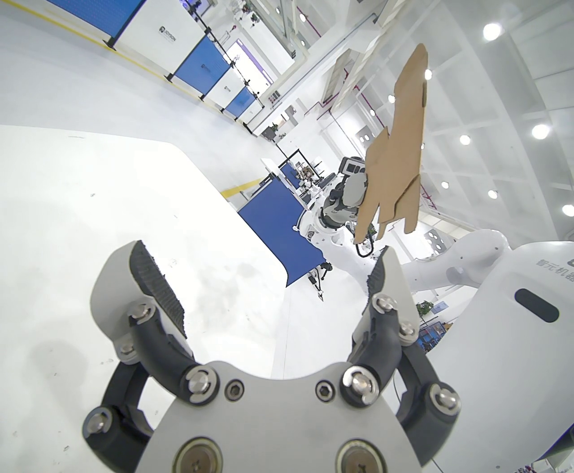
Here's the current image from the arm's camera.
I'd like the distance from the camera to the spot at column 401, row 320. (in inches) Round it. 3 inches
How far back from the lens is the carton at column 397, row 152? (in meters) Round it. 0.25 meters
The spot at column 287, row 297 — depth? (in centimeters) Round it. 232 centimeters
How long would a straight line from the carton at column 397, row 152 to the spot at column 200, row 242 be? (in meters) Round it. 0.42 meters
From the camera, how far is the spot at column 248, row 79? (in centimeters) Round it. 549 centimeters
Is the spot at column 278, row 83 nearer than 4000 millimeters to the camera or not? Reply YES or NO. NO
